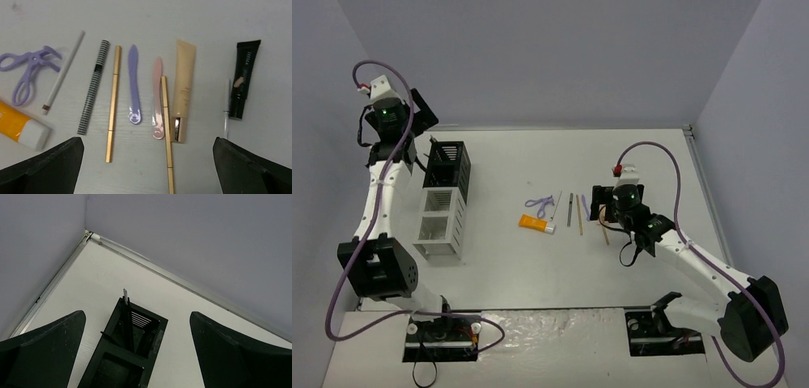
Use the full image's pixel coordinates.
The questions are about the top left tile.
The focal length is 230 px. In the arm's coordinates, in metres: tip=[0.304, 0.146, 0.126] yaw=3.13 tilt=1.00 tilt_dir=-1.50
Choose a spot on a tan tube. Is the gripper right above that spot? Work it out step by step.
Tan tube: pixel (183, 89)
Going straight down, the gripper lands at: (161, 142)
Offset right in the picture ≈ 0.028 m
Offset up in the picture ≈ 0.062 m
Picture right, in the arm's axes = (cos(yaw), sin(yaw)) = (cos(3.13), sin(3.13)) = (-1.000, 0.012)
Picture up, in the arm's axes = (-sin(yaw), cos(yaw)) = (-0.012, -1.000)
Move = offset right × picture right + offset up × picture up = 0.028 × (-1.000, 0.012) + 0.062 × (-0.012, -1.000) = (-0.029, -0.062) m
New position = tip + move = (0.304, 0.146) + (-0.029, -0.062) = (0.275, 0.084) m
Length of the move = √((-0.029)² + (-0.062)²) = 0.068 m
Lined up (within 0.02 m)? 0.068 ≥ 0.02, so no
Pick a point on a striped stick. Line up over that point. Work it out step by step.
Striped stick: pixel (93, 86)
Going straight down, the gripper lands at: (161, 142)
Offset right in the picture ≈ -0.087 m
Offset up in the picture ≈ 0.073 m
Picture right, in the arm's axes = (cos(yaw), sin(yaw)) = (cos(3.13), sin(3.13)) = (-1.000, 0.012)
Picture up, in the arm's axes = (-sin(yaw), cos(yaw)) = (-0.012, -1.000)
Move = offset right × picture right + offset up × picture up = -0.087 × (-1.000, 0.012) + 0.073 × (-0.012, -1.000) = (0.086, -0.074) m
New position = tip + move = (0.304, 0.146) + (0.086, -0.074) = (0.390, 0.072) m
Length of the move = √(0.086² + (-0.074)²) = 0.113 m
Lined up to begin with (within 0.02 m)? 0.113 ≥ 0.02, so no
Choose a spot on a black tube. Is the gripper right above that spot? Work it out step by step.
Black tube: pixel (244, 77)
Going straight down, the gripper lands at: (161, 142)
Offset right in the picture ≈ 0.097 m
Offset up in the picture ≈ 0.073 m
Picture right, in the arm's axes = (cos(yaw), sin(yaw)) = (cos(3.13), sin(3.13)) = (-1.000, 0.012)
Picture up, in the arm's axes = (-sin(yaw), cos(yaw)) = (-0.012, -1.000)
Move = offset right × picture right + offset up × picture up = 0.097 × (-1.000, 0.012) + 0.073 × (-0.012, -1.000) = (-0.098, -0.072) m
New position = tip + move = (0.304, 0.146) + (-0.098, -0.072) = (0.206, 0.074) m
Length of the move = √((-0.098)² + (-0.072)²) = 0.122 m
Lined up (within 0.02 m)? 0.122 ≥ 0.02, so no
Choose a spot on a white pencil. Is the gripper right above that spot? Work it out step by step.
White pencil: pixel (64, 72)
Going straight down, the gripper lands at: (161, 142)
Offset right in the picture ≈ -0.130 m
Offset up in the picture ≈ 0.094 m
Picture right, in the arm's axes = (cos(yaw), sin(yaw)) = (cos(3.13), sin(3.13)) = (-1.000, 0.012)
Picture up, in the arm's axes = (-sin(yaw), cos(yaw)) = (-0.012, -1.000)
Move = offset right × picture right + offset up × picture up = -0.130 × (-1.000, 0.012) + 0.094 × (-0.012, -1.000) = (0.129, -0.096) m
New position = tip + move = (0.304, 0.146) + (0.129, -0.096) = (0.433, 0.050) m
Length of the move = √(0.129² + (-0.096)²) = 0.161 m
Lined up (within 0.02 m)? 0.161 ≥ 0.02, so no
